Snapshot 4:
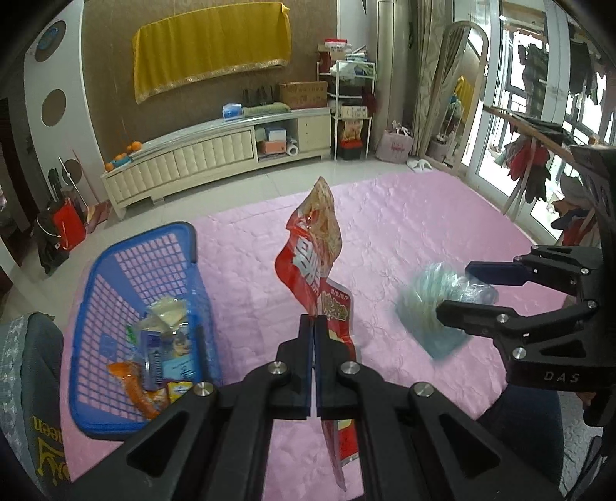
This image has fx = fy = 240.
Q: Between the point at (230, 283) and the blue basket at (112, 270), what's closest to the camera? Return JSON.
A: {"answer": "blue basket at (112, 270)"}
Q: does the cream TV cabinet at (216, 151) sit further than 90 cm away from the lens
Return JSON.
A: {"answer": true}
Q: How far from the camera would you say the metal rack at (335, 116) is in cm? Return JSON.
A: {"answer_cm": 148}
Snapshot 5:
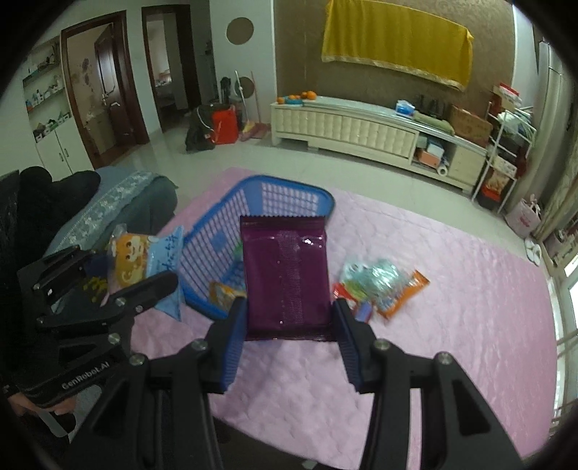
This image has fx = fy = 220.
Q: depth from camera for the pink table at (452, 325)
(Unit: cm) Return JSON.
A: {"answer_cm": 30}
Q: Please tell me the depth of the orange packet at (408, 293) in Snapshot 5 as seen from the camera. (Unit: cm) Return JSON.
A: {"answer_cm": 32}
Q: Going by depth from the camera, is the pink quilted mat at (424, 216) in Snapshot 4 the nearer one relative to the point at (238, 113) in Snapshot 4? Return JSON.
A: {"answer": true}
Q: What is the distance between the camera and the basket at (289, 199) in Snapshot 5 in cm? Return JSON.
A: {"answer_cm": 39}
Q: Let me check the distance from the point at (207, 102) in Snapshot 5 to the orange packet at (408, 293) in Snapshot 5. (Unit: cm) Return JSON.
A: {"answer_cm": 357}
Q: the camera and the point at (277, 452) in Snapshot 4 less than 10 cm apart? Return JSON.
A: {"answer": false}
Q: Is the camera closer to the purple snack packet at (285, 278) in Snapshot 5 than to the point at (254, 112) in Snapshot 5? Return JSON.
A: {"answer": true}
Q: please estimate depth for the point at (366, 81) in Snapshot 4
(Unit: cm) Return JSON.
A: {"answer_cm": 136}
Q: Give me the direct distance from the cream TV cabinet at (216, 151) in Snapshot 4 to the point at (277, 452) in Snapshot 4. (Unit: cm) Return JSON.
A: {"answer_cm": 159}
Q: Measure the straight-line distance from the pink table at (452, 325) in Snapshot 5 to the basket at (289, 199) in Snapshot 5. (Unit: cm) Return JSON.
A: {"answer_cm": 38}
